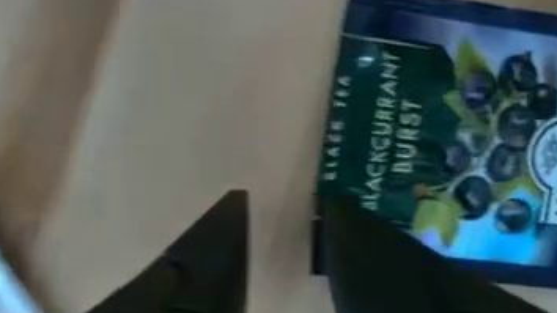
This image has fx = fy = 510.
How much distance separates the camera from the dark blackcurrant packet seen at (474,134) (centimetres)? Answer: The dark blackcurrant packet seen at (474,134) sits about 12.4cm away.
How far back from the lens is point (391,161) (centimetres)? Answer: 12.1cm from the camera.
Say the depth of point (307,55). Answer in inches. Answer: Roughly 4.6in.
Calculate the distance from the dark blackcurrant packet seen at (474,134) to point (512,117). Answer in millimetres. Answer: Best guess: 10mm.
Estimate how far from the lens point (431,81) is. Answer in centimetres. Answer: The camera is 12.1cm from point (431,81).
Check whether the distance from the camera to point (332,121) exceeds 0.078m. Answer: yes
